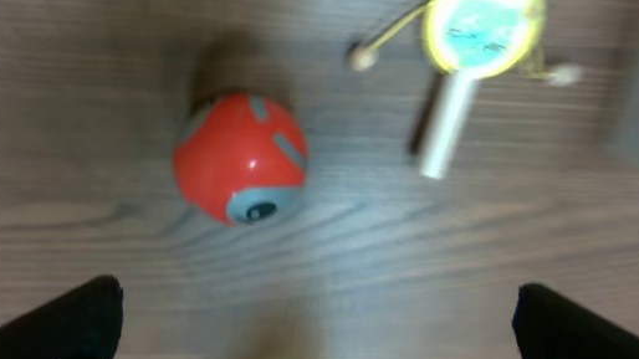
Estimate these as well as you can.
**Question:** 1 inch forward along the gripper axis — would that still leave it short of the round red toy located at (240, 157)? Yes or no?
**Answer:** yes

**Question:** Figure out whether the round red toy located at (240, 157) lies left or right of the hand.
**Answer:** left

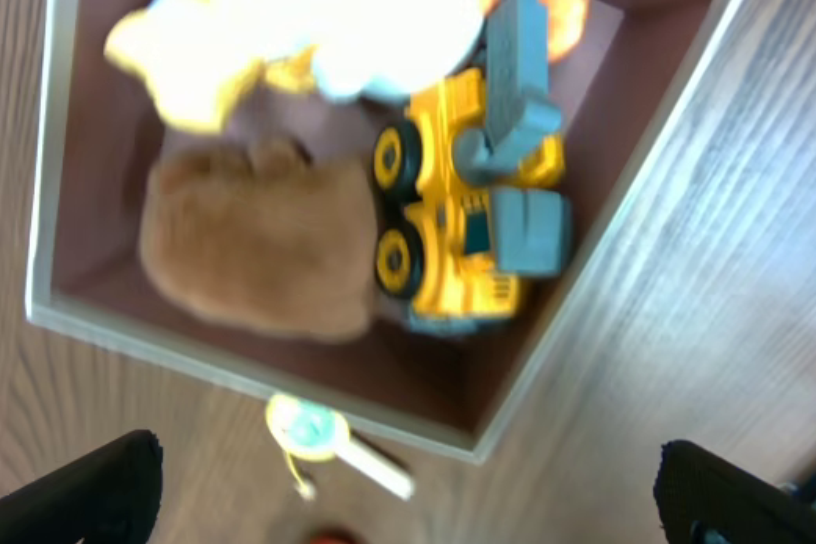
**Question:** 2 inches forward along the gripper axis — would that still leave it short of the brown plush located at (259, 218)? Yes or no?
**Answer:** yes

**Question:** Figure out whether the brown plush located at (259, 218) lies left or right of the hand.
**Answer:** left

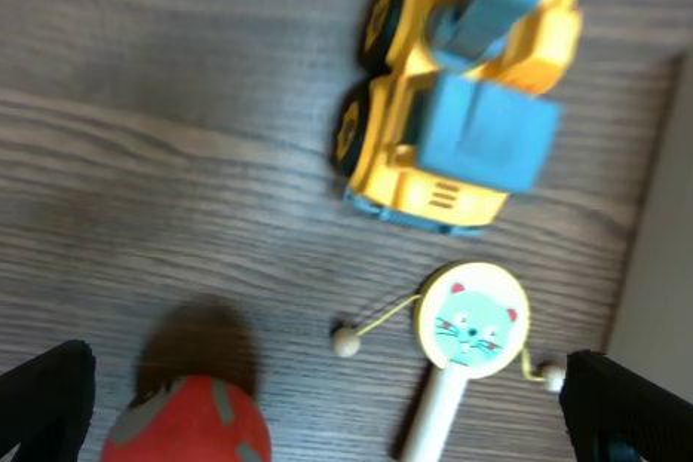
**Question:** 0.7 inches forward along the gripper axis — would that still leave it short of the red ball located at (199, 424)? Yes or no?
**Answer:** yes

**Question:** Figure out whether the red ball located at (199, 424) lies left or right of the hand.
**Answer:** left

